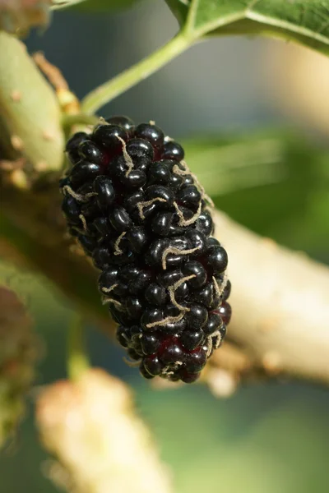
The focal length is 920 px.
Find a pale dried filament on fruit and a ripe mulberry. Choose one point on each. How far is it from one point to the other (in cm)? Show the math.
Pale dried filament on fruit: pixel (195, 179), depth ≈ 9.4 cm
Ripe mulberry: pixel (149, 245), depth ≈ 9.0 cm
Gap in the image plane ≈ 0.8 cm
Depth gap = 9.4 - 9.0 = 0.4 cm
Total distance = √(gap in the image plane² + depth gap²) = √(0.8² + 0.4²) = 0.9 cm
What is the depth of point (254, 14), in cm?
10.4
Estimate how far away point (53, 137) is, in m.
0.10
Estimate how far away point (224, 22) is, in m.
0.11
